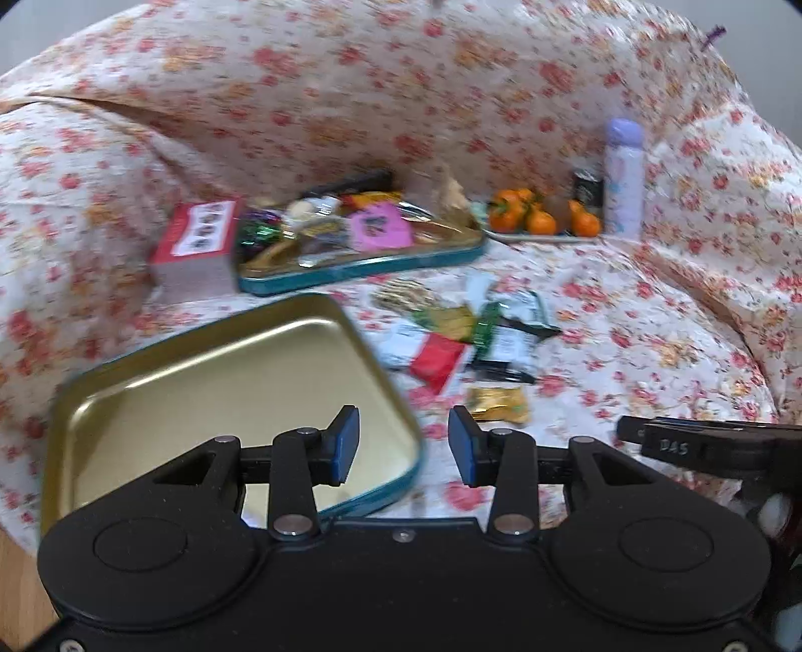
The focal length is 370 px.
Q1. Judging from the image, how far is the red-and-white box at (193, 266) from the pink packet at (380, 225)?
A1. Somewhere around 22.3 centimeters.

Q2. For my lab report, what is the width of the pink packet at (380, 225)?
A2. The pink packet at (380, 225): about 7.0 centimeters.

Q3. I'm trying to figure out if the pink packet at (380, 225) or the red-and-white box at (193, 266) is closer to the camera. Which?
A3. Going with the red-and-white box.

